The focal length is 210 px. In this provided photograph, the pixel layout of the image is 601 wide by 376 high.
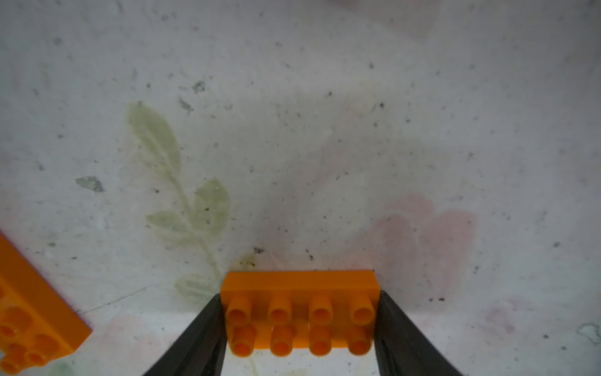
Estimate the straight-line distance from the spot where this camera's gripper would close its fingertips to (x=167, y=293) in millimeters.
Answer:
60

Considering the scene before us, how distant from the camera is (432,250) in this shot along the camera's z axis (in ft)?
0.290

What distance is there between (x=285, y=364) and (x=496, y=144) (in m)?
0.134

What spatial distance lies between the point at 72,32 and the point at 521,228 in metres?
0.172

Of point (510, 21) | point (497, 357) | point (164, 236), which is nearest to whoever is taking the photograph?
point (510, 21)

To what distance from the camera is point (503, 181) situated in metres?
0.079

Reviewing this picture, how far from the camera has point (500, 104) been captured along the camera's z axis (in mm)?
70

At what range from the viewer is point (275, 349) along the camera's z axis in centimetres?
8.7

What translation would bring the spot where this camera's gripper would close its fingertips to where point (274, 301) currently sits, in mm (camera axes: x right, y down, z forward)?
(-10, -7, -12)

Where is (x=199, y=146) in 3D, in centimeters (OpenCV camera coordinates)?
(-3.5, -1.2, 7.5)

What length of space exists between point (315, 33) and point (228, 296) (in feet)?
0.309

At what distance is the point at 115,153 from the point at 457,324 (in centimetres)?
16.4

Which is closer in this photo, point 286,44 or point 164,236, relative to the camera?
point 286,44

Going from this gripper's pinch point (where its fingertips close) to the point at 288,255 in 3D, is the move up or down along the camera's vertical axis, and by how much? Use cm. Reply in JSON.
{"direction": "up", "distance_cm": 2.2}

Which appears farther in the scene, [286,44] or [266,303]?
[266,303]

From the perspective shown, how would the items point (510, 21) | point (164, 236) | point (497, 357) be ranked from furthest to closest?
point (497, 357)
point (164, 236)
point (510, 21)

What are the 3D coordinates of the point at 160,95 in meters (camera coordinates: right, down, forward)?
(-0.046, -0.027, 0.070)

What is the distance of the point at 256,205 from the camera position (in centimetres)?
8.2

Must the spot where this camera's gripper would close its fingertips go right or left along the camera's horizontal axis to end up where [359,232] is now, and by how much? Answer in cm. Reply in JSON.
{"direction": "right", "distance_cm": 2.5}

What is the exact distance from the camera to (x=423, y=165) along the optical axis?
0.252 ft

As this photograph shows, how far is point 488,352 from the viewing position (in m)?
0.108

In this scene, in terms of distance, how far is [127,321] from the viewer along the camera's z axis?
10.3 cm

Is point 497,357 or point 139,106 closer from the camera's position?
point 139,106

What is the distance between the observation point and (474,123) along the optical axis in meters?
0.072

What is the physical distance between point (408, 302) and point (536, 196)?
0.209ft

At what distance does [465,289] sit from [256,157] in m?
0.107

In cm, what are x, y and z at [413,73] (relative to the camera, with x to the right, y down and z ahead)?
(3.7, -3.3, 6.7)
